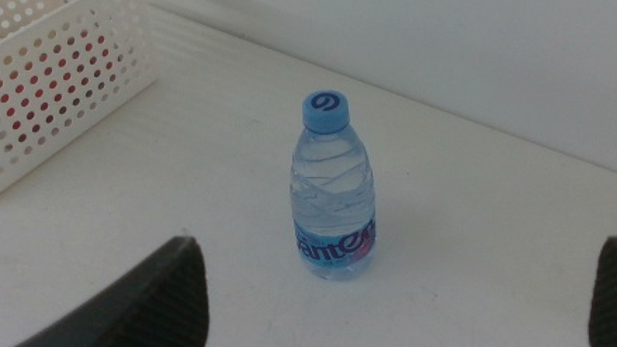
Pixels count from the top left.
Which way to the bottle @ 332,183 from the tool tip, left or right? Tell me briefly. Relative to the end effector, the bottle @ 332,183 falls on the left.
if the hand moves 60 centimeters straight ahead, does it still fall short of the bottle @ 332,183 No.
